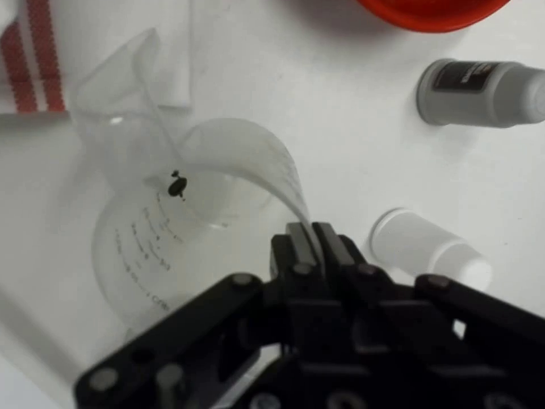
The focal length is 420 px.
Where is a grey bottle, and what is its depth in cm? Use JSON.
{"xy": [470, 94], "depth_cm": 25.1}
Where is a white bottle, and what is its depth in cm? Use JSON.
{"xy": [413, 245], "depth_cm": 28.4}
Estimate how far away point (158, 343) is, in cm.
9.5
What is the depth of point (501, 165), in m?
0.329
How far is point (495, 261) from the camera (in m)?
0.359
